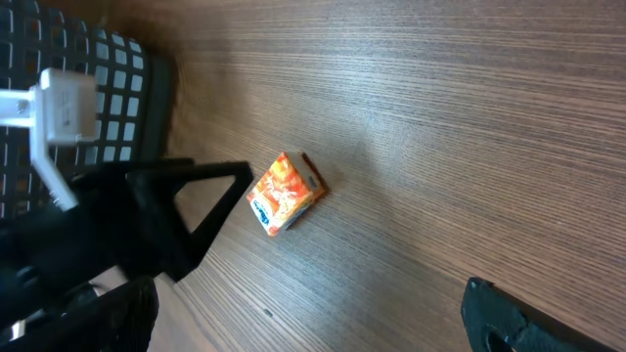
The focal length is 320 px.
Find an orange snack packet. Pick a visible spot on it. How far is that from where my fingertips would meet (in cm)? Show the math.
Where the fingertips would meet: pixel (309, 292), depth ~ 9.5 cm
Orange snack packet: pixel (288, 190), depth ~ 29.4 cm
Forward = object depth - fingertip depth = 29.4 - 9.5 = 19.9 cm
Right of the fingertips ~ -2.0 cm
Down from the fingertips ~ -2.1 cm
Straight-line distance = sqrt(forward**2 + right**2 + down**2) = sqrt(19.9**2 + (-2.0)**2 + (-2.1)**2) = 20.1 cm
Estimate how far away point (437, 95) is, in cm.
24.0
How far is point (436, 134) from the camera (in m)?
0.24
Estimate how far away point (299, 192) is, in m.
0.29
